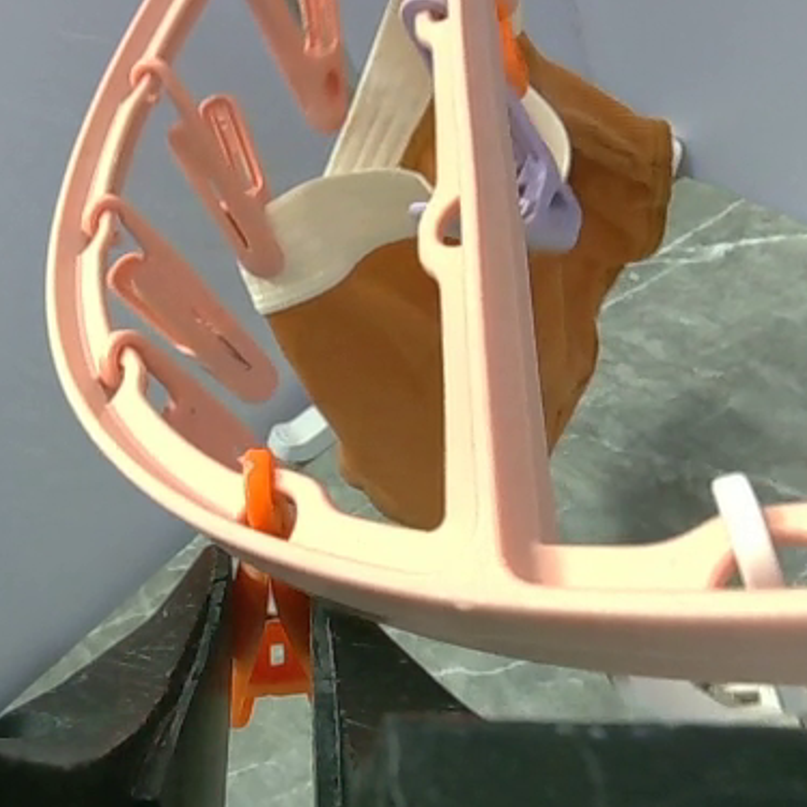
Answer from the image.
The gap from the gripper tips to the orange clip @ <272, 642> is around 13mm.
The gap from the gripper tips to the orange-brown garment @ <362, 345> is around 153mm.
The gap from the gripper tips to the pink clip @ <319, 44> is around 189mm.
